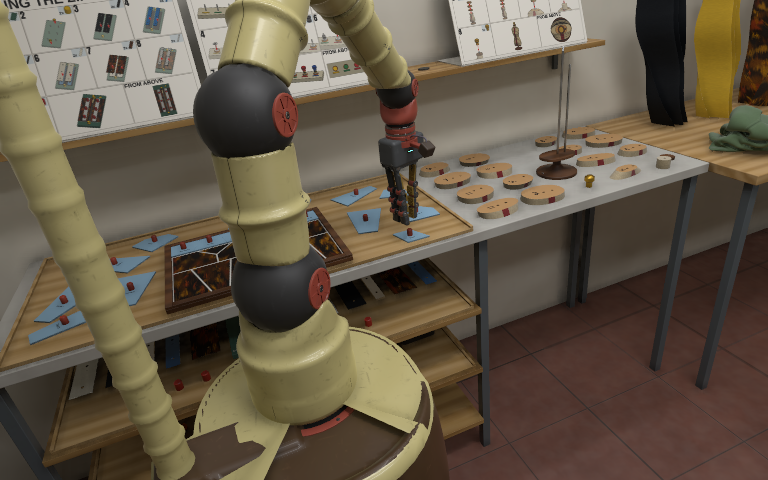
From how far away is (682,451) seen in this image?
1.450 m

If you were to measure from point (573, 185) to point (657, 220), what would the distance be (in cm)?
105.2

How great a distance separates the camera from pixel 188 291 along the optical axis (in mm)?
1031

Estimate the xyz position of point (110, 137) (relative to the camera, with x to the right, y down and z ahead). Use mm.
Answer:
(-603, -226, 1101)

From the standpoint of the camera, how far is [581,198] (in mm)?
1262

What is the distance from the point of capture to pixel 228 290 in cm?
100.9

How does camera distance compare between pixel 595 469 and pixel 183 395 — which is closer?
pixel 183 395

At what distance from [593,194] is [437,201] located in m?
0.397

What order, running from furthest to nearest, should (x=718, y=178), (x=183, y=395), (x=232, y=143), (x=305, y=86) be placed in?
(x=718, y=178), (x=305, y=86), (x=183, y=395), (x=232, y=143)

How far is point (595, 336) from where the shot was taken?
6.304 feet

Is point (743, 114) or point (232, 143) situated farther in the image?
point (743, 114)

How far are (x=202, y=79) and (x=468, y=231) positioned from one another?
0.771m

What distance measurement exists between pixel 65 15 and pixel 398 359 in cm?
99.9

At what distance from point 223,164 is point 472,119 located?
1188 millimetres

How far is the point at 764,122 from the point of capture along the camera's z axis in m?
1.379

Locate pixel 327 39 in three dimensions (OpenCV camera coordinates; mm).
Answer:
(-139, -495, 1231)

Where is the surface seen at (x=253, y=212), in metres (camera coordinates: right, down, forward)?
(-0.150, -0.032, 0.574)

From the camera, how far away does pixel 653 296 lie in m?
2.099

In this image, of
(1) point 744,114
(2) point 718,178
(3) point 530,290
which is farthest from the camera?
(2) point 718,178

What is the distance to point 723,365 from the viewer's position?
5.648ft

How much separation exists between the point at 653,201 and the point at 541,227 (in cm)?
56.6

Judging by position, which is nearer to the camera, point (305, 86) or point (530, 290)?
point (305, 86)

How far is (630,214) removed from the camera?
2.068 meters
